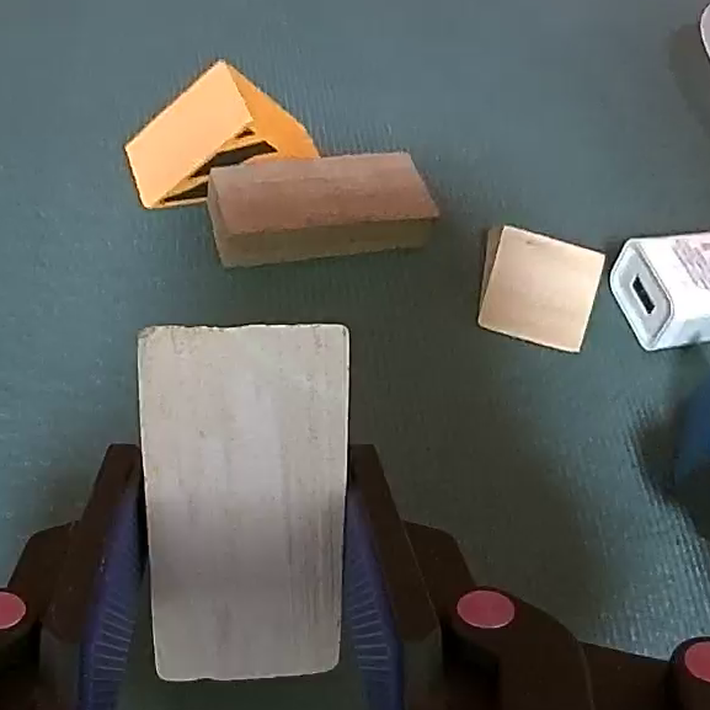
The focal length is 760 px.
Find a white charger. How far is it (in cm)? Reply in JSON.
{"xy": [693, 289], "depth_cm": 17.7}
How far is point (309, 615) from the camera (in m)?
0.11
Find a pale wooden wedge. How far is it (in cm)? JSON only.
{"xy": [539, 283], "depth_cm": 18.7}
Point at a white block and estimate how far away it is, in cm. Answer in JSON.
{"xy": [244, 498], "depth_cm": 10.4}
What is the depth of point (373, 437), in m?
0.17
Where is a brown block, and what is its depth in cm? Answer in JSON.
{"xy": [318, 203], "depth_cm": 19.9}
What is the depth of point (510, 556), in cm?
14.8
